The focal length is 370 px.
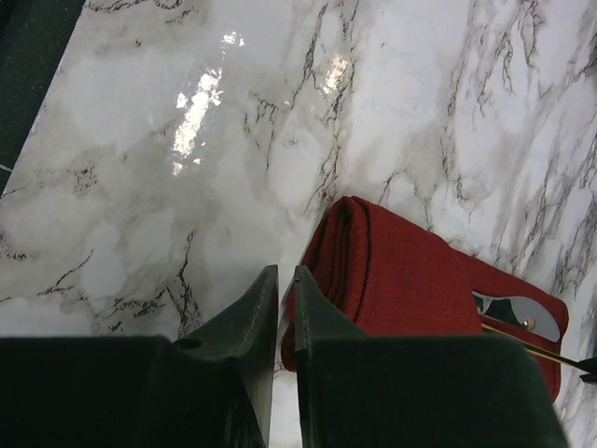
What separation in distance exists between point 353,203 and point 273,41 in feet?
0.244

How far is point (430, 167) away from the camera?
0.684 feet

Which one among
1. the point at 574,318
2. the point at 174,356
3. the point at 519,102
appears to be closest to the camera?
the point at 174,356

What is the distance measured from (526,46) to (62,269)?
0.285m

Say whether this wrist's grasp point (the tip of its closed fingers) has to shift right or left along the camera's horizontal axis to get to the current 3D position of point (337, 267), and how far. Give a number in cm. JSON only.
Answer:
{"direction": "right", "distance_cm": 2.2}

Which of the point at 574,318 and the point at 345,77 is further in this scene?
the point at 574,318

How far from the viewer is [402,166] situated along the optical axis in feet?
0.647

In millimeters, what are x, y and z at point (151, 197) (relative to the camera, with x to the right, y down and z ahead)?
(-55, -11, 136)

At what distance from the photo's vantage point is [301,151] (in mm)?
164

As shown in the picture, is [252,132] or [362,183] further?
[362,183]

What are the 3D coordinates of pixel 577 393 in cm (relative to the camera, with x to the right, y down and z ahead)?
(29.5, 17.8, 38.6)

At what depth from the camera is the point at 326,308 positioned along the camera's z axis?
98mm

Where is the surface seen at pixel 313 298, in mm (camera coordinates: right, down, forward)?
(4, 21, 106)

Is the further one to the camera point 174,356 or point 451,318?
point 451,318

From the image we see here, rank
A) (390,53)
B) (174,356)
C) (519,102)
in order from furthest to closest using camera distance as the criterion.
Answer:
(519,102)
(390,53)
(174,356)

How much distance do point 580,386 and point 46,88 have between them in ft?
1.689

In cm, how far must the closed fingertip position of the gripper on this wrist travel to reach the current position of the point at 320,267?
2.4

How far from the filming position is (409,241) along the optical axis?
181mm

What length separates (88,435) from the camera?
2.9 centimetres

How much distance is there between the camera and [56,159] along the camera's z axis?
0.118m

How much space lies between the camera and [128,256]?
0.443 ft

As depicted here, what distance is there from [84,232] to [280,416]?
128 millimetres

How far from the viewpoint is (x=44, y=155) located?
0.383 ft

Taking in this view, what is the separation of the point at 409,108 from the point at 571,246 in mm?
232

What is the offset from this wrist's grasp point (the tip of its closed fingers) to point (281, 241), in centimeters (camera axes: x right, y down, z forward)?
(-0.3, -1.3, 1.8)

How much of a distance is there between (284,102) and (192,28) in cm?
4.5

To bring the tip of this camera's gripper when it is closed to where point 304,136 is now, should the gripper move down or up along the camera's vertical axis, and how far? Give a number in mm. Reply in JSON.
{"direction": "up", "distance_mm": 59}
